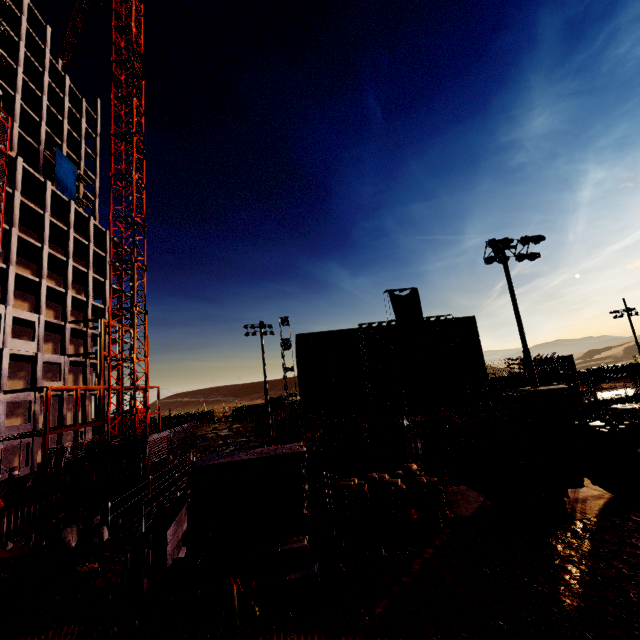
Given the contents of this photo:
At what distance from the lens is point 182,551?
11.1m

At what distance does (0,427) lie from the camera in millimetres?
28062

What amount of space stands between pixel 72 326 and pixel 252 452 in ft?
127

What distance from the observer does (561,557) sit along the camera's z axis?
8688mm

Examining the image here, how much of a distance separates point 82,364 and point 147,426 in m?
16.4

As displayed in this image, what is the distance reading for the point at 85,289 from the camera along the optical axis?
1677 inches

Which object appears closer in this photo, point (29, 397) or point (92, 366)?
point (29, 397)

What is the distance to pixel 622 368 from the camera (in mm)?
52438

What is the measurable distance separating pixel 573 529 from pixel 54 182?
58.0 m

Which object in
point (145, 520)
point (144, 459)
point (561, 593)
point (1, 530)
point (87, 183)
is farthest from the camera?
point (87, 183)

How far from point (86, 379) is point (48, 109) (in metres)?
38.7

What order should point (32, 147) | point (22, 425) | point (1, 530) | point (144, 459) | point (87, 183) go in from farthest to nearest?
point (87, 183) → point (32, 147) → point (22, 425) → point (144, 459) → point (1, 530)

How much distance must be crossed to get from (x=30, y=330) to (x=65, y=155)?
27.1 m

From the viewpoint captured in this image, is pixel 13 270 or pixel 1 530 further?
pixel 13 270

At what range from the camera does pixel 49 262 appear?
3909 cm

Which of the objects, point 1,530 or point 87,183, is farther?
point 87,183

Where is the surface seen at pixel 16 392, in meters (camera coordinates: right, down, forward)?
(-27.27, 6.51, 28.75)

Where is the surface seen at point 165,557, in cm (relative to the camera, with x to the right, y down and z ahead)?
(-458, 704, 949)

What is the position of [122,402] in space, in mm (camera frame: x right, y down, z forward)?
(-19808, 8274, 32094)

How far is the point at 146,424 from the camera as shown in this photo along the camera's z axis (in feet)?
105

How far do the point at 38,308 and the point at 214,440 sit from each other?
24.0 metres

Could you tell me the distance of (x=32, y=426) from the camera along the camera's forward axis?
31.6 metres

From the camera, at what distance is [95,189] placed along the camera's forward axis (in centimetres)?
5394
